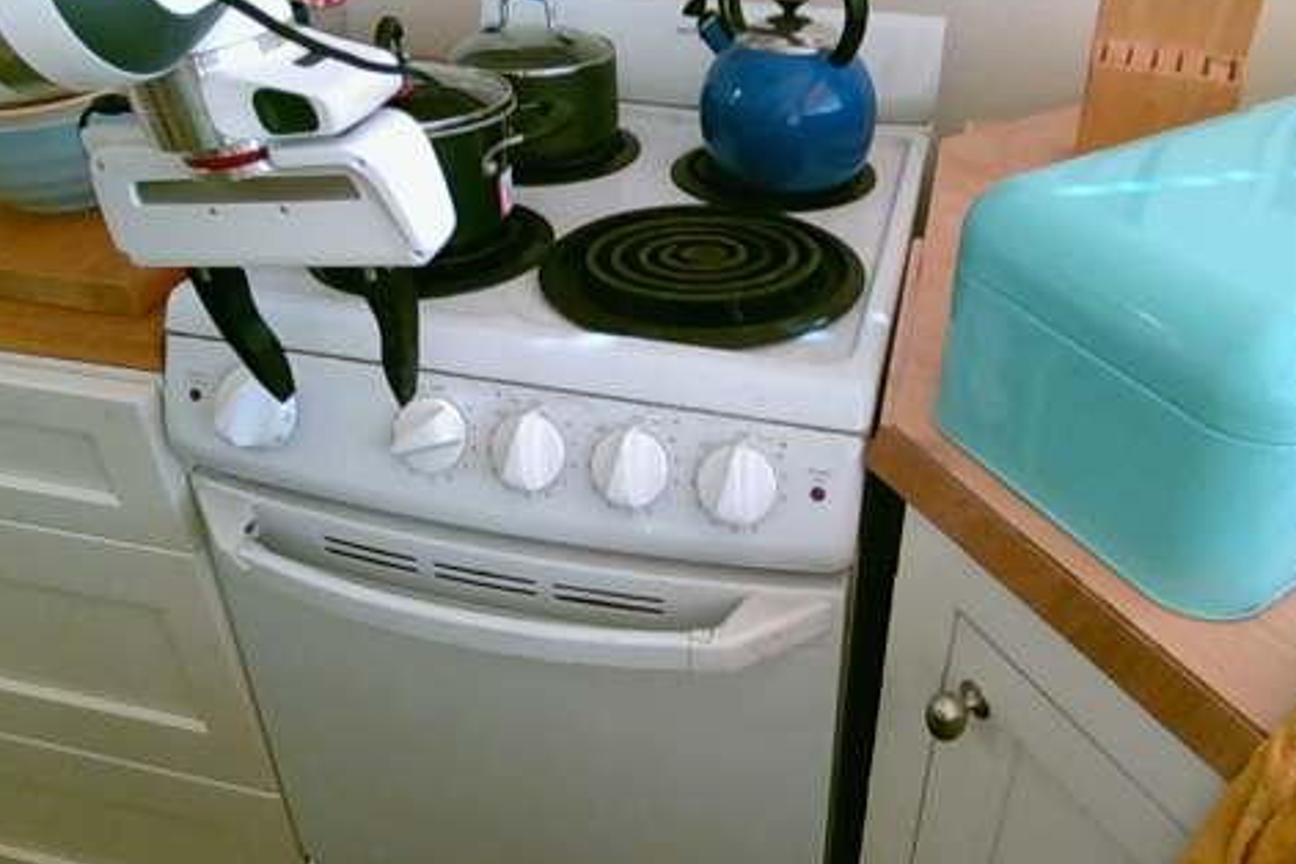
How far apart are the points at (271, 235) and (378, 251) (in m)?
0.063
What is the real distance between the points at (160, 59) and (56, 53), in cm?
3.6
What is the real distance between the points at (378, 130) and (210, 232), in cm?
12.7
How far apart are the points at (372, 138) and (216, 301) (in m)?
0.171
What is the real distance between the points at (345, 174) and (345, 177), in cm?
0.2
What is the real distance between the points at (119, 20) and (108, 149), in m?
0.189
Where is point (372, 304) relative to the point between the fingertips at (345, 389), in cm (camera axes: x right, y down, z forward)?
3.5, -5.0, -5.6
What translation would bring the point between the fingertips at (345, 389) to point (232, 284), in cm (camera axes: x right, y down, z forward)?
-5.2, -6.1, -3.3
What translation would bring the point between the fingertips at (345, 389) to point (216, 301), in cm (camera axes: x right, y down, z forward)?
-6.4, -5.2, -2.7
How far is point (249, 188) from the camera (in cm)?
56.1
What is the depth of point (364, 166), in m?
0.523
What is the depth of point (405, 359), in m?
0.615
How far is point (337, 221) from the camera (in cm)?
55.4
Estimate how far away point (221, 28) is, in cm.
50.0
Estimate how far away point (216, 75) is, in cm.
50.5
